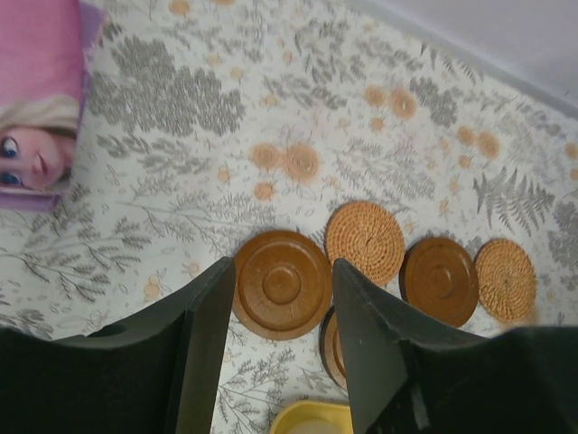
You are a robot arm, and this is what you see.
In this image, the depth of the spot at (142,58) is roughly 14.0 inches.
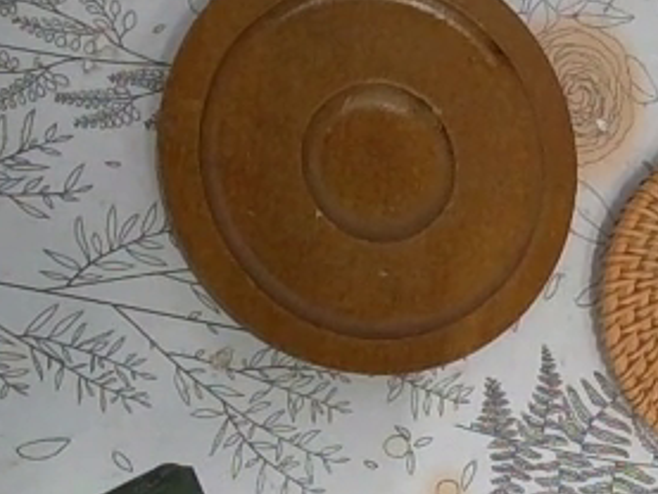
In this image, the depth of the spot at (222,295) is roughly 9.0 inches.
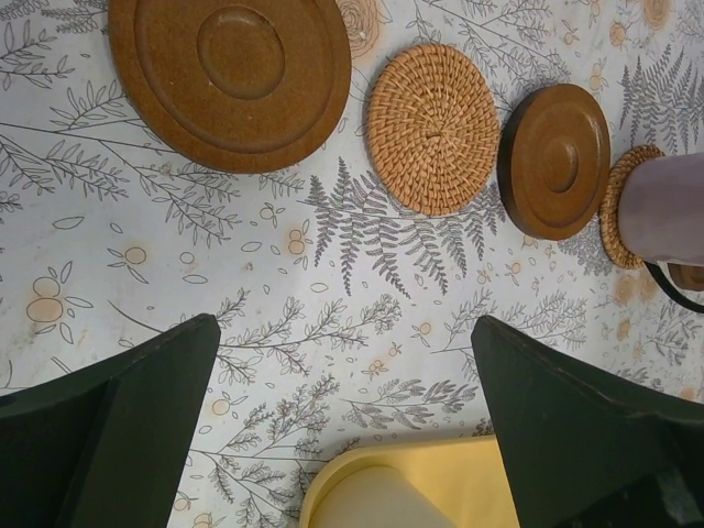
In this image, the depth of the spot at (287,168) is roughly 8.7 inches.
